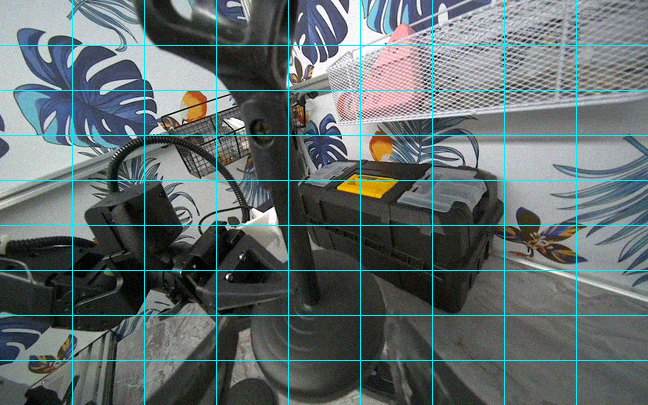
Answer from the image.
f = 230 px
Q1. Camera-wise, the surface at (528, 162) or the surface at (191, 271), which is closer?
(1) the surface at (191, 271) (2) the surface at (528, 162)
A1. (1) the surface at (191, 271)

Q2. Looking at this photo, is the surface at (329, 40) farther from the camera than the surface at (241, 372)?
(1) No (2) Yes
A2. (2) Yes

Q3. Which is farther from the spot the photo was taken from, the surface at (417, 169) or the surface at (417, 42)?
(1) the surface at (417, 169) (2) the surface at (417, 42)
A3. (1) the surface at (417, 169)

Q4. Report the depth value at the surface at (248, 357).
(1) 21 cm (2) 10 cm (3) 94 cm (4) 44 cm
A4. (4) 44 cm

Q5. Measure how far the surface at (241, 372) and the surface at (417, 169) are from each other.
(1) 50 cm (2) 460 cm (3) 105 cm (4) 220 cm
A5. (1) 50 cm

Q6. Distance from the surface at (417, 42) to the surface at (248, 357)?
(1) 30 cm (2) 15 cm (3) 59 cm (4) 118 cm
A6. (3) 59 cm

